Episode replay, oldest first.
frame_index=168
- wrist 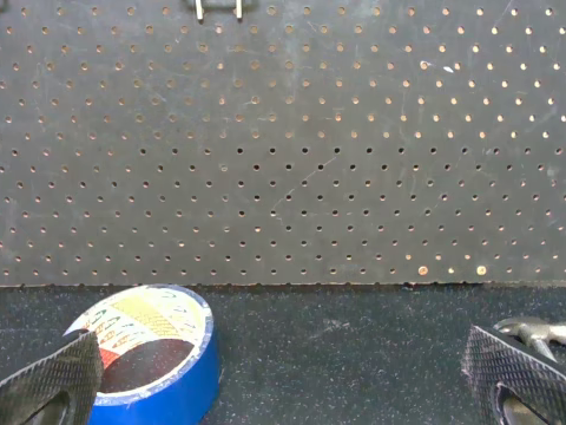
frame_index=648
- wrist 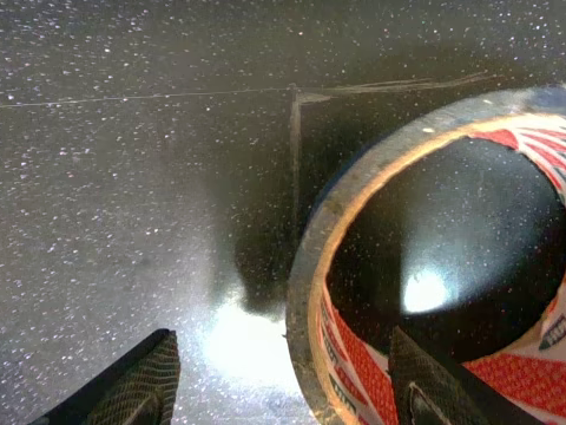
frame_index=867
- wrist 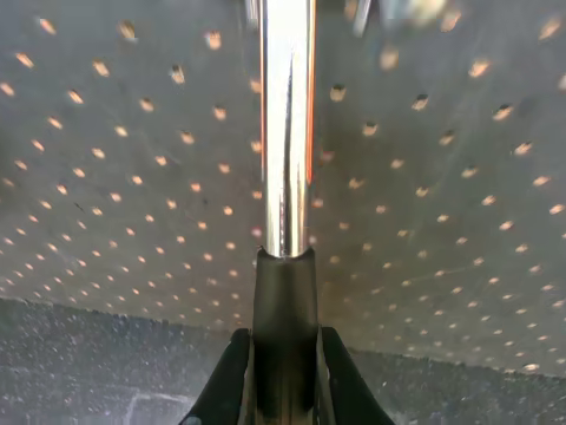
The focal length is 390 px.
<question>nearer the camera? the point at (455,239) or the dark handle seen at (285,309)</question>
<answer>The dark handle seen at (285,309).</answer>
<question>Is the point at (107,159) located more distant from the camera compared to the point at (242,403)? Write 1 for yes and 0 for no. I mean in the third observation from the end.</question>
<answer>1</answer>
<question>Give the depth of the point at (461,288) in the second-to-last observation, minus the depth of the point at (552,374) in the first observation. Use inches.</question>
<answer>2.1 in.</answer>
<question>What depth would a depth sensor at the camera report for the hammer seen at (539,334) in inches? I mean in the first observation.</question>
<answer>10.7 in.</answer>
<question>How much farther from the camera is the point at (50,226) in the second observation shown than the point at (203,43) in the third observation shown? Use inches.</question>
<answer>1.2 in.</answer>
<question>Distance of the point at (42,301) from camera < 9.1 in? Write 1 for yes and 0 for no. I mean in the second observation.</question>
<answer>1</answer>
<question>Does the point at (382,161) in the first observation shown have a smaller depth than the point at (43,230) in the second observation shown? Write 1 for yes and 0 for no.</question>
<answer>0</answer>
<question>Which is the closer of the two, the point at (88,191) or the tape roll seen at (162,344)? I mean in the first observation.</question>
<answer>The tape roll seen at (162,344).</answer>
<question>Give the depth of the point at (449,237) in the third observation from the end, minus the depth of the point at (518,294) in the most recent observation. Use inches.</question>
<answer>5.2 in.</answer>
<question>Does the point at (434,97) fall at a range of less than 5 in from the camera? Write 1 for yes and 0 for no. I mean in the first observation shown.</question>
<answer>0</answer>
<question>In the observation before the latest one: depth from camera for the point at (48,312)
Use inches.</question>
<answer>5.9 in.</answer>
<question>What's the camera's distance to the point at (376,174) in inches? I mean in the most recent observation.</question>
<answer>5.7 in.</answer>
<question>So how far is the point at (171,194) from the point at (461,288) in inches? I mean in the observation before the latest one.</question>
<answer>4.1 in.</answer>
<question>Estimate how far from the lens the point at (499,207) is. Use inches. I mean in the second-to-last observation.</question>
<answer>4.7 in.</answer>
